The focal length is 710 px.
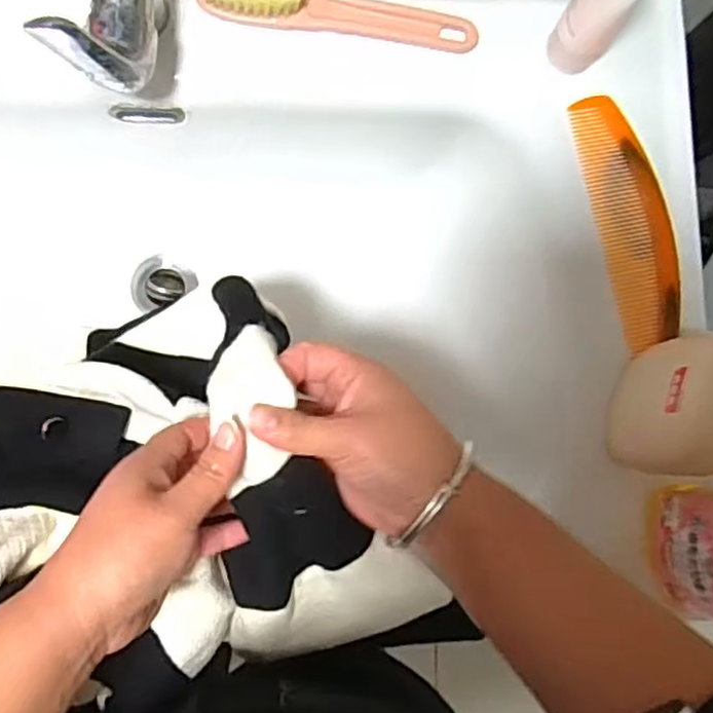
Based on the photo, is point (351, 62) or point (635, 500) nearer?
point (635, 500)

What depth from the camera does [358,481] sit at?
331 mm

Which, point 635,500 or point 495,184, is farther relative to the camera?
point 495,184

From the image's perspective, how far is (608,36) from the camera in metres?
0.48

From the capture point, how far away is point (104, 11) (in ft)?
1.43

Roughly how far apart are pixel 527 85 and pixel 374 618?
15.66 inches

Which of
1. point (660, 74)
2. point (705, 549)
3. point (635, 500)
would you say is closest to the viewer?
point (705, 549)

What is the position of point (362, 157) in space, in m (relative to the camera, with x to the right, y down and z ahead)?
(0.003, -0.170, 0.619)

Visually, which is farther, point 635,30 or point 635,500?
point 635,30

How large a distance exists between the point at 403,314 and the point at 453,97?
0.588 ft

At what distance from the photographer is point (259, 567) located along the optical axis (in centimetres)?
38.8

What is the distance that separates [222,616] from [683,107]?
48.3cm

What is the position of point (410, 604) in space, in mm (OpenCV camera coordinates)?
(32, 153, 429)

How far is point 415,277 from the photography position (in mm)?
620

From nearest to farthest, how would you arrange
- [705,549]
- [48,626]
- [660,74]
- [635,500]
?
[48,626], [705,549], [635,500], [660,74]

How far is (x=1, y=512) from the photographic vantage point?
1.412ft

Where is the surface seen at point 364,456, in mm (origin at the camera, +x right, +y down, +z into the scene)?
(2, 47, 328)

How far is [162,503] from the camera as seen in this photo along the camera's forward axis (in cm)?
31.3

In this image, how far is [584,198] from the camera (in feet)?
1.74

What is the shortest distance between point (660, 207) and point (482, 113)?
0.15 meters

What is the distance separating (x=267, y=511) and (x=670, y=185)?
38.2cm

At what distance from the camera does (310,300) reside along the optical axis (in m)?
0.64

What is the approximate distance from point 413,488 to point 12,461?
0.26 m
